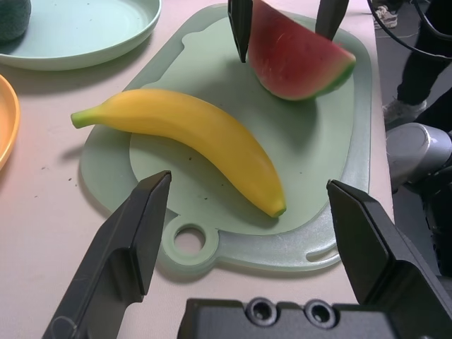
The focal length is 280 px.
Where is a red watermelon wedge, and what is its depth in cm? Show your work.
Position in the image: (297, 63)
Opposite edges: (270, 91), (307, 29)
Size in the image = √((307 − 270)² + (91 − 29)²) = 72 px
Actual size ≈ 5.6 cm
Distance = focal length × actual size ÷ size in the image = 280 × 5.6 ÷ 72 = 21.8 cm
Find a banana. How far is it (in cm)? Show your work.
Position in the image: (179, 116)
Opposite edges: (108, 99), (277, 177)
Size in the image = √((277 − 108)² + (177 − 99)²) = 186 px
Actual size ≈ 13.1 cm
Distance = focal length × actual size ÷ size in the image = 280 × 13.1 ÷ 186 = 19.7 cm
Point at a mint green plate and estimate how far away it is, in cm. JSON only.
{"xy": [71, 34], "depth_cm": 29.6}
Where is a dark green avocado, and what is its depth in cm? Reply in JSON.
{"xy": [13, 26], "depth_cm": 26.4}
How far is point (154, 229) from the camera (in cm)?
10.1
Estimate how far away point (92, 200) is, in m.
0.183
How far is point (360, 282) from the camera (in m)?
0.094
